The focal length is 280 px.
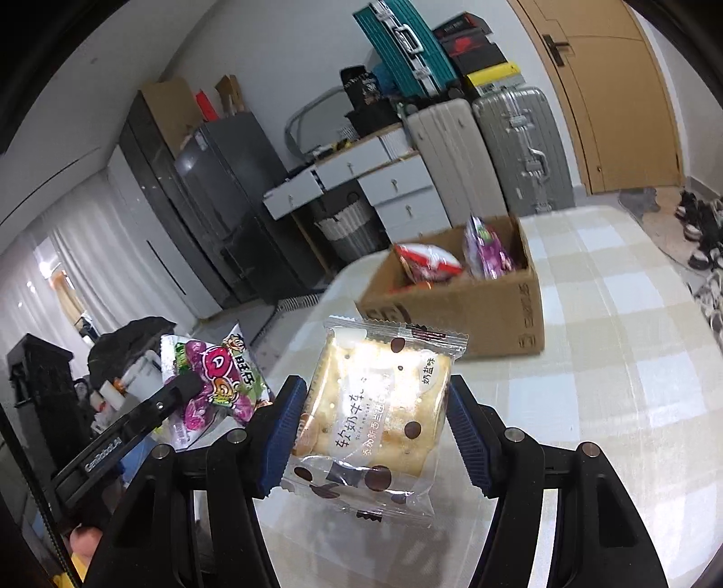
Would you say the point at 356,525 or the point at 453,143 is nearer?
the point at 356,525

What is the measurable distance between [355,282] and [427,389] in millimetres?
467

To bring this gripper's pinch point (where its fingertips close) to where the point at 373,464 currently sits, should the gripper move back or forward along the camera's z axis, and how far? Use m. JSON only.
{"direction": "back", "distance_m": 0.041}

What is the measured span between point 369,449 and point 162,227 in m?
3.211

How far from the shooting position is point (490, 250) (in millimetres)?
268

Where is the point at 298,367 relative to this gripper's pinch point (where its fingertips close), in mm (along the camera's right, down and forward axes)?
(-120, 47, 290)

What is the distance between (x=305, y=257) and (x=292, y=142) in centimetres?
87.3

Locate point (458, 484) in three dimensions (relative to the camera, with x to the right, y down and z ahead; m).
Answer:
(0.068, 0.139, 0.188)

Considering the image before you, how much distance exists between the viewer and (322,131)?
1561 millimetres

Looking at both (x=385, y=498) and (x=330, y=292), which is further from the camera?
(x=330, y=292)

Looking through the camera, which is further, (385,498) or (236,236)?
(236,236)

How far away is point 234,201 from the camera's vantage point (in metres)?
1.606

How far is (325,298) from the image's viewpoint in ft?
1.842

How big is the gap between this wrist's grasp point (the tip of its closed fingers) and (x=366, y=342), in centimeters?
3.1

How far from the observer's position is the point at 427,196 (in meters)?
1.294

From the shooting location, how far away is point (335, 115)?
1.460 metres

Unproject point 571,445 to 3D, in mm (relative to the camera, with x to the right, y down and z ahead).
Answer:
(159, 107, 163)

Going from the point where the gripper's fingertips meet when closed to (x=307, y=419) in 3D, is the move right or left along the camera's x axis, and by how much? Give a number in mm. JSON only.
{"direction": "left", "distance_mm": 27}

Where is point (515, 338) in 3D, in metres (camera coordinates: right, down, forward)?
(0.136, 0.024, 0.242)

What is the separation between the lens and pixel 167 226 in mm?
2074

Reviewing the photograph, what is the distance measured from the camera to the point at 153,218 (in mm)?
2136

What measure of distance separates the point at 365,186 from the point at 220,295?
1912mm

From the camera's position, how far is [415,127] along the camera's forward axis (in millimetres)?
1059

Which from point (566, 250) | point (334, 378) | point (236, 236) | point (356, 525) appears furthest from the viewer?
point (236, 236)

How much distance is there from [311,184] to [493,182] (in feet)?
3.058

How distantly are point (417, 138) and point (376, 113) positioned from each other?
0.253m

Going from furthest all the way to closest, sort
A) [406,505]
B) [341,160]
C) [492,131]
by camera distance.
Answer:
1. [341,160]
2. [492,131]
3. [406,505]
